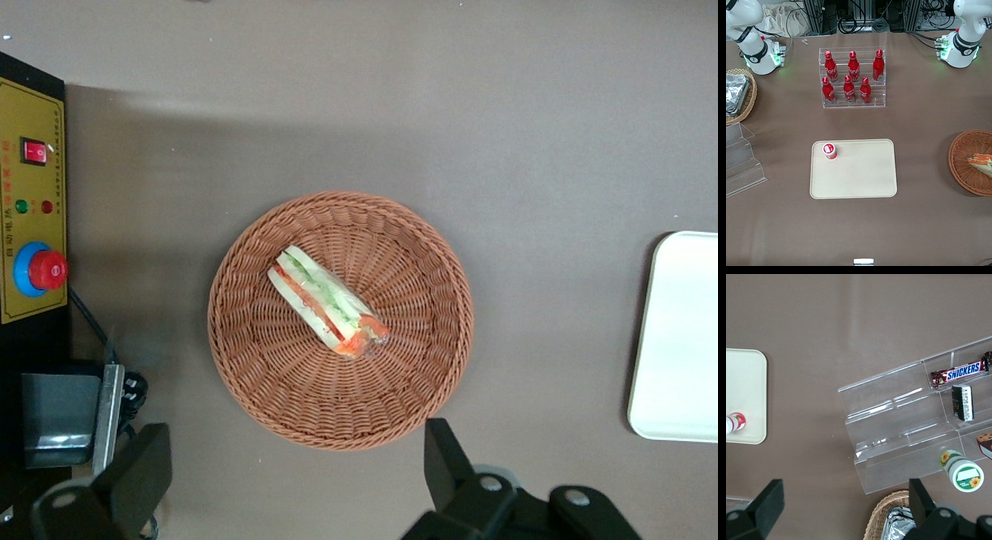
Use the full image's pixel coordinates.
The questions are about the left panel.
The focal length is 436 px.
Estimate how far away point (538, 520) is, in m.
0.099
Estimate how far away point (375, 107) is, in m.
0.503
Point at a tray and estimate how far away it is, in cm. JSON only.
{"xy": [677, 336], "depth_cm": 54.1}
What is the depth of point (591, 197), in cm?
52.0
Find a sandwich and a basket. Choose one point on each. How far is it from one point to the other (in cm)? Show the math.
Sandwich: at (327, 303), depth ≈ 43.1 cm
Basket: at (260, 381), depth ≈ 51.7 cm
Difference across the image ≈ 13.2 cm
Depth difference = 51.7 - 43.1 = 8.6 cm
Distance = √(difference across the image² + depth difference²) = √(13.2² + 8.6²) = 15.8 cm
